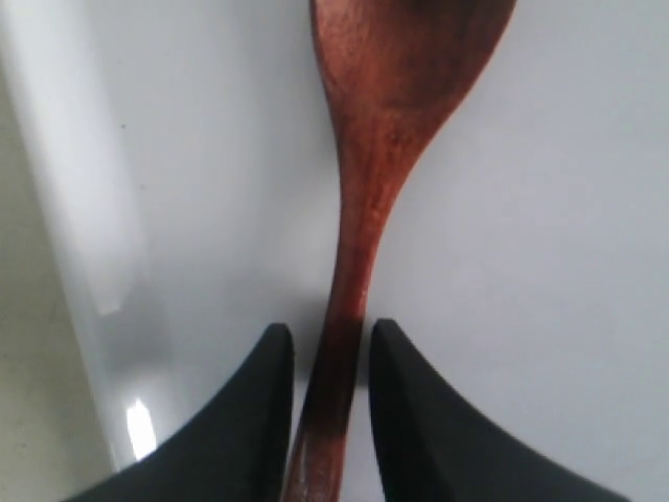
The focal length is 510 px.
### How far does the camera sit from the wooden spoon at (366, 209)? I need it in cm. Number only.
11.2

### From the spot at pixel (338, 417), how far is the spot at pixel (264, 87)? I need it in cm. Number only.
7.9

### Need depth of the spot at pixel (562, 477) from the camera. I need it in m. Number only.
0.065

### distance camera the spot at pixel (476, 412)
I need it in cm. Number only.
8.2

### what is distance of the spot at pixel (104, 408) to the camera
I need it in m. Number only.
0.145

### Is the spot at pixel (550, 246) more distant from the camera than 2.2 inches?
yes

